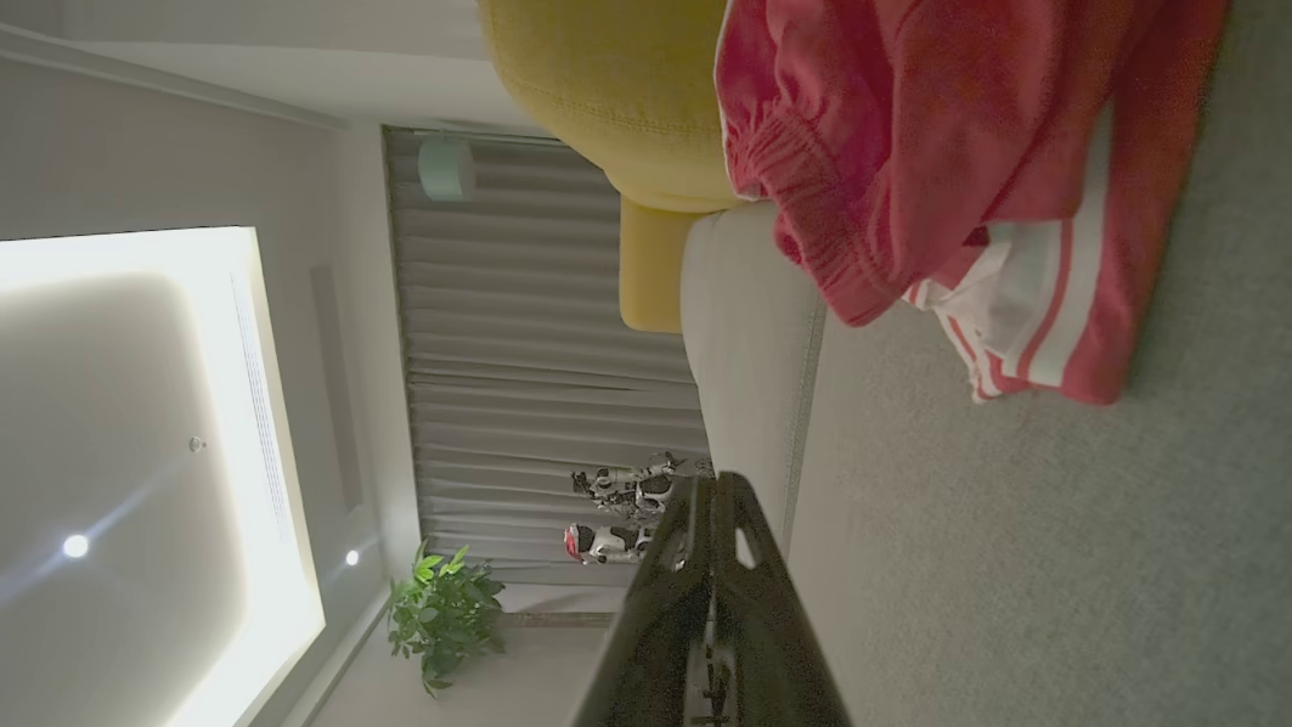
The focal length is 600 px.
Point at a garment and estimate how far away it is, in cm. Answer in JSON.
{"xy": [925, 77], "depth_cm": 13.2}
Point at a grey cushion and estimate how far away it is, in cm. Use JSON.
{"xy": [757, 356], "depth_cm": 76.6}
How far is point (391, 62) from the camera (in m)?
1.737
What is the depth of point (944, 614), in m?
0.230
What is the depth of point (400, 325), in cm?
374.2
